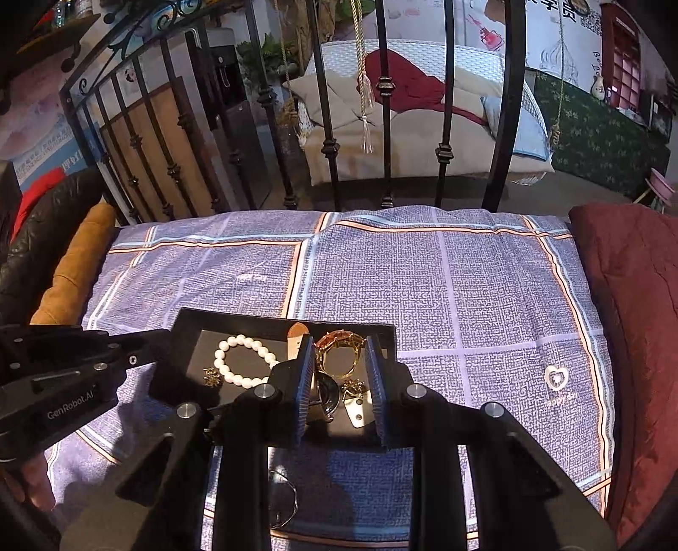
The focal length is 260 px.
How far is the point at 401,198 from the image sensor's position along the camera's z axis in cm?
121.4

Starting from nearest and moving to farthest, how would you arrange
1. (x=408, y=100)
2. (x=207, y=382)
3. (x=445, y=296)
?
(x=207, y=382)
(x=445, y=296)
(x=408, y=100)

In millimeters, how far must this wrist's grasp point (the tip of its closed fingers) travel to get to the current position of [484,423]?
83

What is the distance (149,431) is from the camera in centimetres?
5.1

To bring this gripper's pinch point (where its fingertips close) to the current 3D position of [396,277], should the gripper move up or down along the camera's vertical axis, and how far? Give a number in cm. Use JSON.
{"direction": "up", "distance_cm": 3.3}

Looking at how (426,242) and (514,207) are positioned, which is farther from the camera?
(514,207)

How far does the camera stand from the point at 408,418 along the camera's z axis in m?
0.07

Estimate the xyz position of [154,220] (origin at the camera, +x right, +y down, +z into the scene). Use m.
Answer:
(-0.665, -0.194, 0.762)

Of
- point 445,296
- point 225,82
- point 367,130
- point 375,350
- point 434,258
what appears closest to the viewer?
point 375,350

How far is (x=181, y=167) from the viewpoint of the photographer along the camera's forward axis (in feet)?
1.90

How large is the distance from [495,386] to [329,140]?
485mm

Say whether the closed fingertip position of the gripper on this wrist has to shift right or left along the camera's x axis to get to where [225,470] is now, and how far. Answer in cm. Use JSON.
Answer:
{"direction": "left", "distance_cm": 2.8}

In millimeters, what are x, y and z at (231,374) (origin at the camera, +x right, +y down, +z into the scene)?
(-96, 90, 208)

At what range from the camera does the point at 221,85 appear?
2.717 ft

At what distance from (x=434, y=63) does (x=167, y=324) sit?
156.6 cm

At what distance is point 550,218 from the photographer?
0.984ft

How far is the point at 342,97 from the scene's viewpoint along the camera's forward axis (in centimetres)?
101.7

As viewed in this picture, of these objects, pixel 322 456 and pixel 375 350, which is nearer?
pixel 375 350

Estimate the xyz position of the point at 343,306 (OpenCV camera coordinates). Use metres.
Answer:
(0.005, 0.031, 0.254)

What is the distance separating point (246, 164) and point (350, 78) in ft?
2.26

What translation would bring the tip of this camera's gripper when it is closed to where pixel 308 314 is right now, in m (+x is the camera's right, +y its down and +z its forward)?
(-0.030, 0.003, 0.124)

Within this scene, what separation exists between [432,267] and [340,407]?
17.1 centimetres

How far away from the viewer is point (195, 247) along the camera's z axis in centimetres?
33.4

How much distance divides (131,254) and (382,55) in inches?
21.53

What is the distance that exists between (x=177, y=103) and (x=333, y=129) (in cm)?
70.9

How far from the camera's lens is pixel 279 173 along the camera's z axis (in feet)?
4.76

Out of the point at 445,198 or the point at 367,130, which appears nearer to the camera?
the point at 367,130
